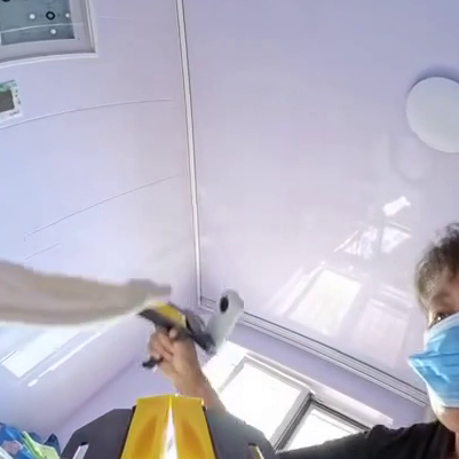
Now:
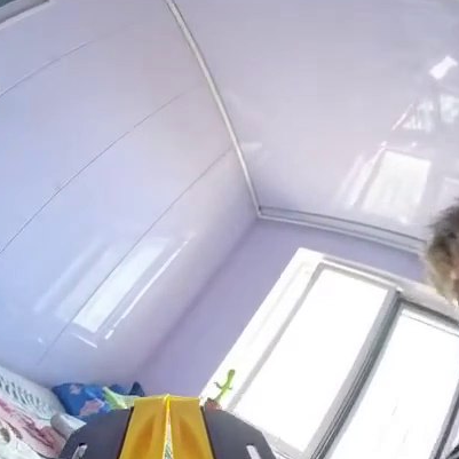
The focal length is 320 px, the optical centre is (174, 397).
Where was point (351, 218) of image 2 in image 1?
[280, 322]
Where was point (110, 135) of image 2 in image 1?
[94, 197]
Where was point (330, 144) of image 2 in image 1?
[277, 255]
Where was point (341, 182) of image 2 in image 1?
[278, 289]
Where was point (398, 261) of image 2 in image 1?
[315, 366]
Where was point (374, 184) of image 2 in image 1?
[307, 297]
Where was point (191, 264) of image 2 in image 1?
[128, 335]
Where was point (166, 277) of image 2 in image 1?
[103, 341]
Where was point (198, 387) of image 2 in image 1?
hidden
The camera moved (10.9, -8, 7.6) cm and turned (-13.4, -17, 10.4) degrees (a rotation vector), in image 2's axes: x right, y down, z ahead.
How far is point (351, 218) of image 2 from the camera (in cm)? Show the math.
In image 1: (280, 322)
Lens distortion: too large to triangulate
Depth by eye ≈ 235.6 cm
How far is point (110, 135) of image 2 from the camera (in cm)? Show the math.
In image 1: (94, 197)
Lens distortion: too large to triangulate
Depth by eye ≈ 161.2 cm
